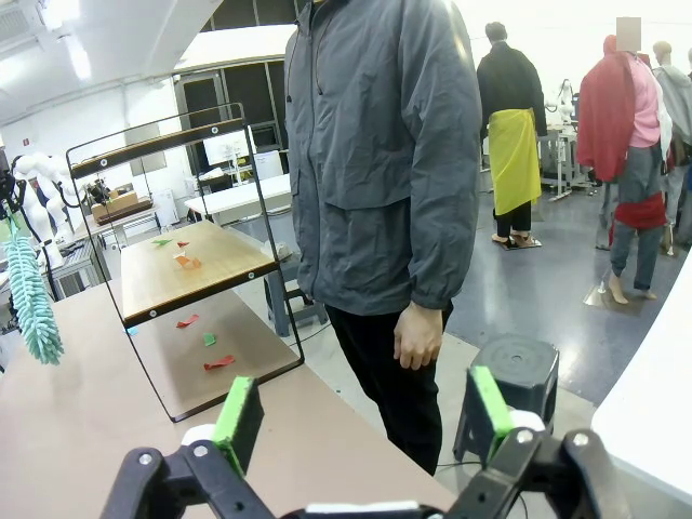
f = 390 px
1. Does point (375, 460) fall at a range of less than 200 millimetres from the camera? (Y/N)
N.
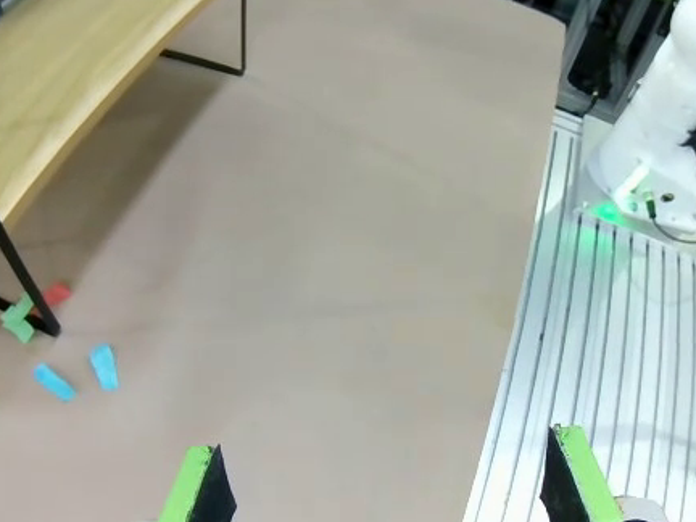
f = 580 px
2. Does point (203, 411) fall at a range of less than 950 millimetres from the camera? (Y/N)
Y.
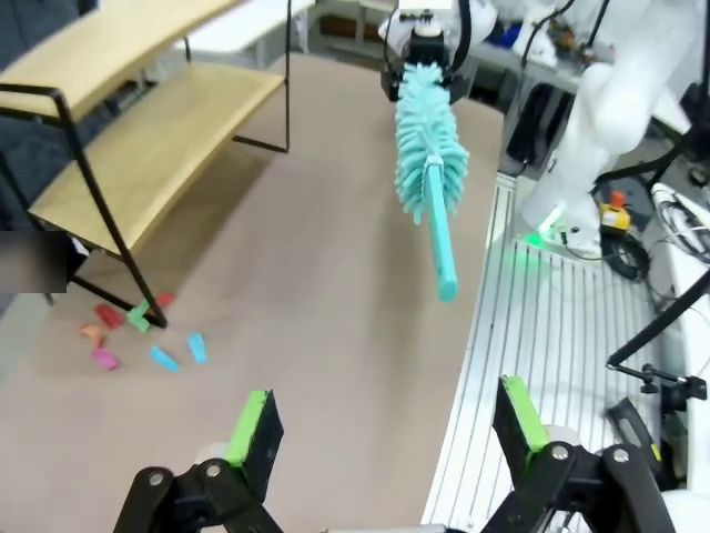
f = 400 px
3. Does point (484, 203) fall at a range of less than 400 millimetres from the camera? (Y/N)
N.
